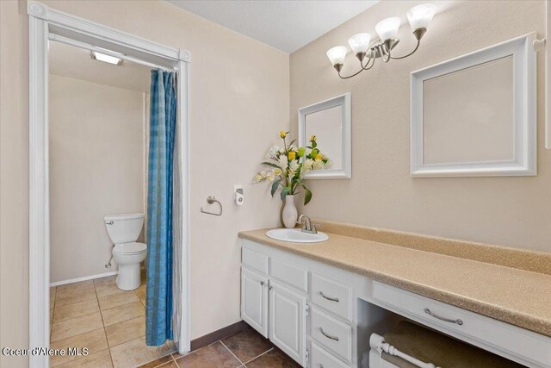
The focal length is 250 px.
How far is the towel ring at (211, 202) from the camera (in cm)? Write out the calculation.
Edge pixels: (200, 209), (223, 209)
Physical span ≈ 17.2 cm
Apparent span = 223 − 200 = 23 px
Depth = focal length × physical span / apparent span = 250 × 17.2 / 23 = 187.0 cm
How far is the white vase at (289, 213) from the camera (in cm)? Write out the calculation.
Edge pixels: (290, 194), (290, 228)
Physical span ≈ 29.1 cm
Apparent span = 228 − 194 = 34 px
Depth = focal length × physical span / apparent span = 250 × 29.1 / 34 = 214.0 cm
